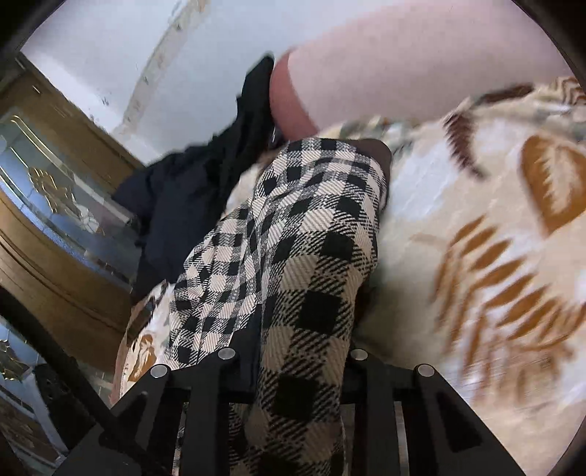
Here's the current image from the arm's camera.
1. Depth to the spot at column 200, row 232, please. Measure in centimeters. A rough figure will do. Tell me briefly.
Depth: 41 cm.
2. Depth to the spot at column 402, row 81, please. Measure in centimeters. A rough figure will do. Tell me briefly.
Depth: 24 cm.
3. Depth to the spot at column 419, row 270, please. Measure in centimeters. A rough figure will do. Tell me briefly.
Depth: 16 cm.
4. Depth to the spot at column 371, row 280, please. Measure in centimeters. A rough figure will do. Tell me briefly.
Depth: 19 cm.
